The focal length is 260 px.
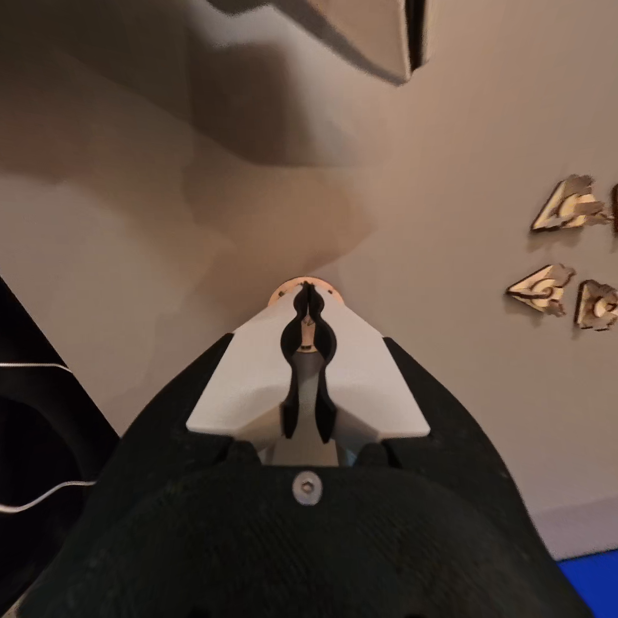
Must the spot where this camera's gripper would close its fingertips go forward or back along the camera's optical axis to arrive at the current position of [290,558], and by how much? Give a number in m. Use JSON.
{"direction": "back", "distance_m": 0.111}

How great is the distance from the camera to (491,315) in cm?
17.3

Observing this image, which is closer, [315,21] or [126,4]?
[315,21]

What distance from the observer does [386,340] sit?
9.3cm

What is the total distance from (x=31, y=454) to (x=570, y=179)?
0.378 meters

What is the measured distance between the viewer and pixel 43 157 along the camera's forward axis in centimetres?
15.0

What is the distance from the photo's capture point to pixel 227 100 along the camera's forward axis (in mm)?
140

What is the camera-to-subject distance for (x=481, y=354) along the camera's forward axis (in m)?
0.182

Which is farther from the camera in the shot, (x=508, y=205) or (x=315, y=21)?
(x=508, y=205)

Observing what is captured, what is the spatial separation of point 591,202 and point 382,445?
170 mm

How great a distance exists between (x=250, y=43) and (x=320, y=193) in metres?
0.080

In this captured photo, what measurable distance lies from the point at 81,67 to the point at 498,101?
22.1 cm

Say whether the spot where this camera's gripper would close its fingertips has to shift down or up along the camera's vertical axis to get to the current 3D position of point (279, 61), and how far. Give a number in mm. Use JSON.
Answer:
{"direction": "up", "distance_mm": 114}

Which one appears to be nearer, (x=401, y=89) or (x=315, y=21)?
(x=315, y=21)

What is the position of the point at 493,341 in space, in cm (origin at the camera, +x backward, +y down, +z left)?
(-17.8, 2.2, -12.7)

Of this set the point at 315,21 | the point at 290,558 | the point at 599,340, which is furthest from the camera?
the point at 599,340

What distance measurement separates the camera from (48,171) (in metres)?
0.152

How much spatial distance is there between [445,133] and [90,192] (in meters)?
0.208

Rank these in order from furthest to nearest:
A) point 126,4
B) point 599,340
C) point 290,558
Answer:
point 599,340
point 126,4
point 290,558

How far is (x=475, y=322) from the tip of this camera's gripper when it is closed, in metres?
0.117

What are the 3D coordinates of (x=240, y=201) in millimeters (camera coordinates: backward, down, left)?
(-155, -65, 41)

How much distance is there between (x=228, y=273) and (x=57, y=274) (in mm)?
113

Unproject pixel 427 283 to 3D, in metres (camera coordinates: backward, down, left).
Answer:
(-0.168, -0.017, -0.077)

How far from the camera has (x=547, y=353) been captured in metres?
0.180

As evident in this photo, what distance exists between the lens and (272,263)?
166mm

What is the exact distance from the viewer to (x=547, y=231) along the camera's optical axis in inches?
5.73

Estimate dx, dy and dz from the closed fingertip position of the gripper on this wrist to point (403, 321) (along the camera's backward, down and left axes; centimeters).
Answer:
(-2.3, 2.3, -6.4)
